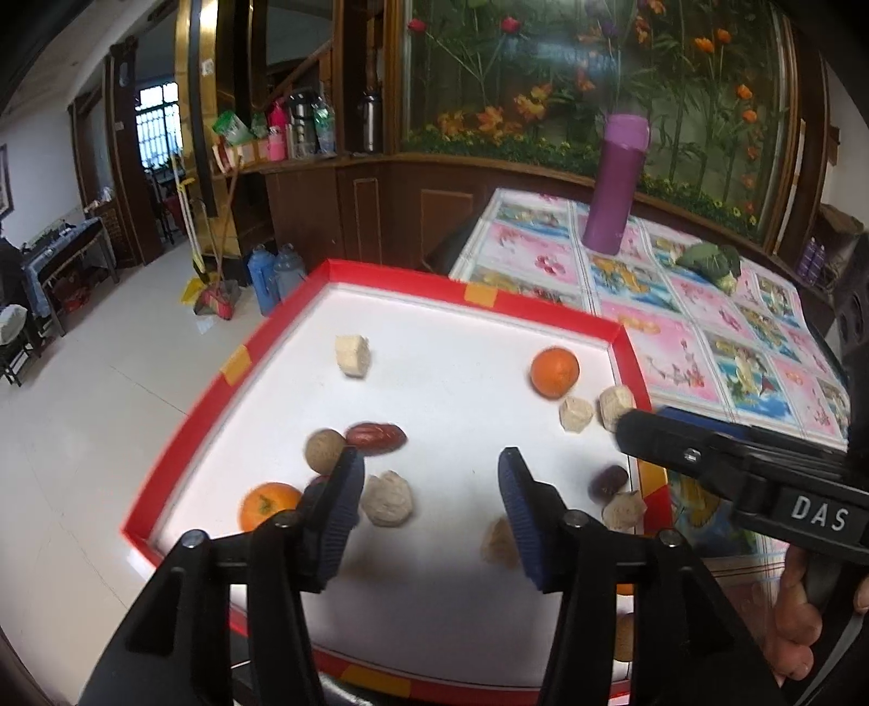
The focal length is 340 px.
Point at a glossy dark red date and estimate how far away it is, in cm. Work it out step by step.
Position in the image: (376, 437)
Opposite edges: (345, 439), (407, 439)
Size in the image = 407 - 345 = 62 px
Actual size ≈ 3.3 cm
Depth = focal length * actual size / size in the image = 340 * 3.3 / 62 = 18.1 cm
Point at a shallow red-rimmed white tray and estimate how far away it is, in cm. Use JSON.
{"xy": [348, 277], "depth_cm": 27.8}
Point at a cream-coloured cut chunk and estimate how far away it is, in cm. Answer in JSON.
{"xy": [353, 356], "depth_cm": 19.7}
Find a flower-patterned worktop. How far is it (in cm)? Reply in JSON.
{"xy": [706, 326], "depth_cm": 31.0}
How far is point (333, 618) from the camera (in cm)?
11.0
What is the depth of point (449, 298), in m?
0.270
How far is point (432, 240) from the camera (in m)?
1.432
